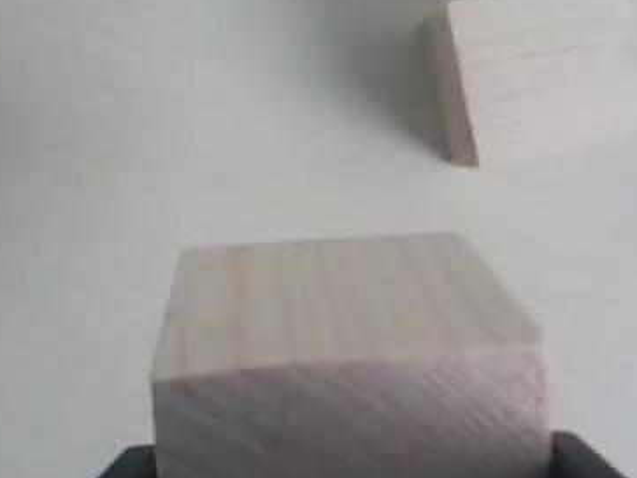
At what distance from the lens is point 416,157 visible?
0.23 m

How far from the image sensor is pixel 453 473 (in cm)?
10.5

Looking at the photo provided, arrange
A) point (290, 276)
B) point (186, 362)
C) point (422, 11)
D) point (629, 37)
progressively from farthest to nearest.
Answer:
point (422, 11)
point (629, 37)
point (290, 276)
point (186, 362)

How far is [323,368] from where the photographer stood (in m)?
0.10

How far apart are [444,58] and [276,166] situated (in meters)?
0.05

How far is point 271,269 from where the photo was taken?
140 mm

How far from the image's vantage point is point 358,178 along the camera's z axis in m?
0.23

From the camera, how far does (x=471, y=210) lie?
23.7cm

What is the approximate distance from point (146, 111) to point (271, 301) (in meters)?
0.12

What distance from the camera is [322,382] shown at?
0.10 meters

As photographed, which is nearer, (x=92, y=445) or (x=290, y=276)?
(x=290, y=276)

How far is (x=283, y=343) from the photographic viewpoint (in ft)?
0.35

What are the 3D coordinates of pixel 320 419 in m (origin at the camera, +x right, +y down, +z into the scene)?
(0.000, 0.022, 0.103)

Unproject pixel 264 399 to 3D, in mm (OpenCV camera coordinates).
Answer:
(-6, 19, 102)

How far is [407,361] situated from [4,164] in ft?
0.54

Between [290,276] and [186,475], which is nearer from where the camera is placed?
[186,475]

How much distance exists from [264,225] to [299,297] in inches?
4.49
